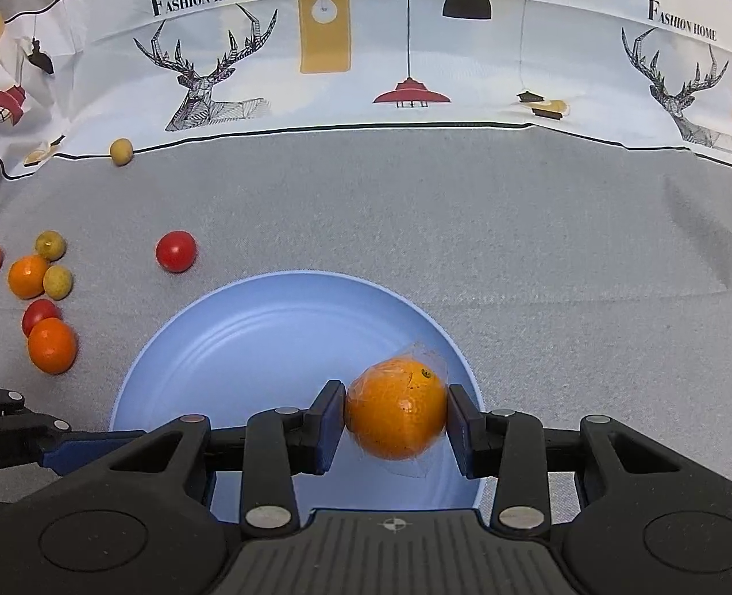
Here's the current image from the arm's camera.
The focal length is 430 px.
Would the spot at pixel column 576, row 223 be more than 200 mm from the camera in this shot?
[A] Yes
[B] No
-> [A] Yes
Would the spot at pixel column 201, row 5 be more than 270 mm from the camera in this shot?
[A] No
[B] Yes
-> [B] Yes
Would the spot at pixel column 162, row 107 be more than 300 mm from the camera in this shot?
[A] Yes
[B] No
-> [A] Yes
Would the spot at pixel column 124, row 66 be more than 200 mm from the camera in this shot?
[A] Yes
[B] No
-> [A] Yes
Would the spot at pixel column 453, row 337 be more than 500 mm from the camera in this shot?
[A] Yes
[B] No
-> [B] No
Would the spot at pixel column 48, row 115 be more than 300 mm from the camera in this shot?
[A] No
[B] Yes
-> [B] Yes
